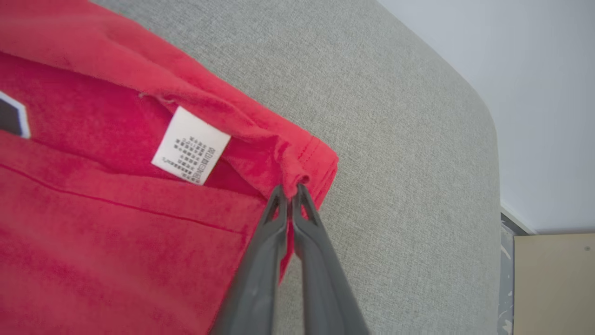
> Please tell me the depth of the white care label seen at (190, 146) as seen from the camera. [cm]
around 11.4 centimeters
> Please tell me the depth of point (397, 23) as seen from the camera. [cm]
around 27.5 centimeters
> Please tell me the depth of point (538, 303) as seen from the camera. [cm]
around 72.1 centimeters
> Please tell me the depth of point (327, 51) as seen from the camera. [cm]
around 19.4 centimeters
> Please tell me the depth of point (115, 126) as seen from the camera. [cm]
around 11.4 centimeters
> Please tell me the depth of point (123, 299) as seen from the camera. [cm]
around 10.2 centimeters
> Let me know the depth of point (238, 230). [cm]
around 12.6 centimeters
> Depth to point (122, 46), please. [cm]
around 11.0 centimeters
